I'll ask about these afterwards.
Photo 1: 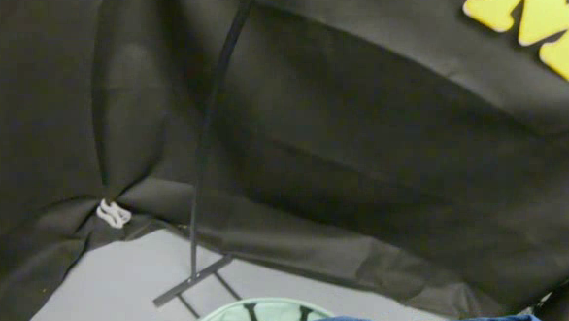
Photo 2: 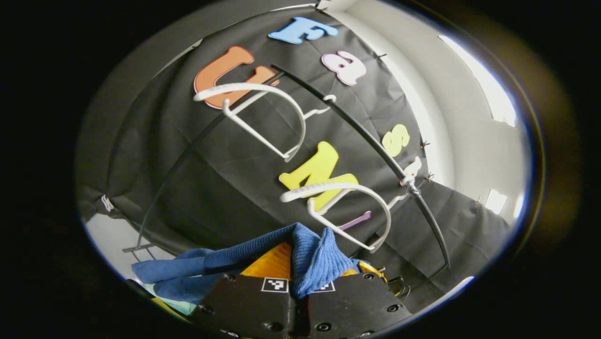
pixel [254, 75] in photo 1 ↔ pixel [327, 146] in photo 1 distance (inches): 10.0
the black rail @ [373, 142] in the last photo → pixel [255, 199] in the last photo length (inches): 21.3
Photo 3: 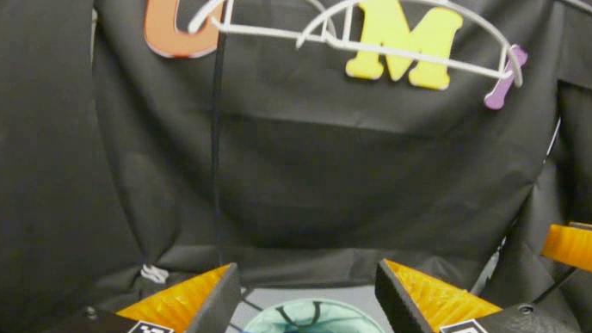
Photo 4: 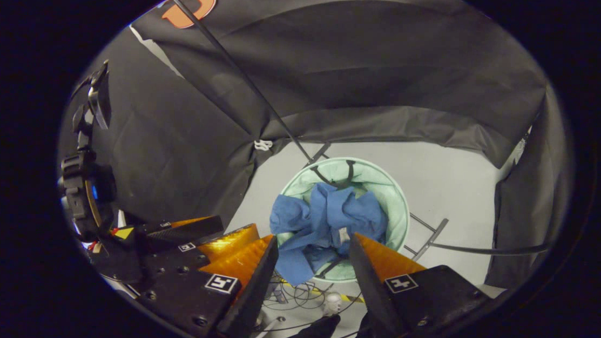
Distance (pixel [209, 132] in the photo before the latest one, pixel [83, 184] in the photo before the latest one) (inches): 17.5
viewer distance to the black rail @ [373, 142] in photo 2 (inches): 9.9
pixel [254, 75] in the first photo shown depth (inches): 26.6
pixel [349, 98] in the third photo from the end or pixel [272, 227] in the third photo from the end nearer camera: pixel [349, 98] in the third photo from the end
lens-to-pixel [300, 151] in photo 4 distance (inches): 41.2
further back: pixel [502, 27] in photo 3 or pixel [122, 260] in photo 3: pixel [122, 260] in photo 3
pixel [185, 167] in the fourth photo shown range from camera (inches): 33.3
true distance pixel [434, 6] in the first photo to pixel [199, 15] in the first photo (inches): 19.0
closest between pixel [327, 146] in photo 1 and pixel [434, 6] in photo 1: pixel [434, 6] in photo 1
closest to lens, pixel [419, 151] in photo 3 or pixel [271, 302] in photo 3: pixel [419, 151] in photo 3
